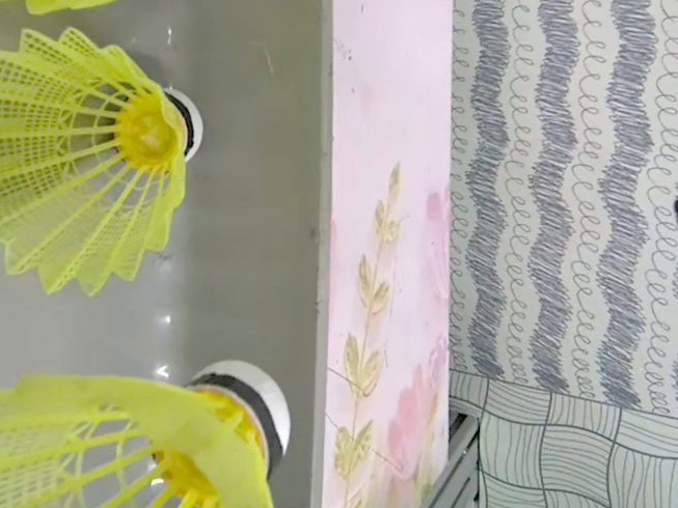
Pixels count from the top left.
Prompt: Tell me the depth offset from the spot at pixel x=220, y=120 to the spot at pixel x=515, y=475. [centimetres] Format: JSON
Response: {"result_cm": 44.3}

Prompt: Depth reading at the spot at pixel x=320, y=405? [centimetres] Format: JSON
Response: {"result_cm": 25.0}

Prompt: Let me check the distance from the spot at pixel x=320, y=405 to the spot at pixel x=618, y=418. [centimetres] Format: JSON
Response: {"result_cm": 45.9}

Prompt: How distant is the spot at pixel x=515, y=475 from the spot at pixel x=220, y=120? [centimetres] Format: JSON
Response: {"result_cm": 54.0}

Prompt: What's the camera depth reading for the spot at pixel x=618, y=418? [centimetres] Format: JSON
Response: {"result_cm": 63.3}

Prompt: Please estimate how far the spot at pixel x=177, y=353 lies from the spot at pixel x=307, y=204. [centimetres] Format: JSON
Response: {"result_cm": 7.4}

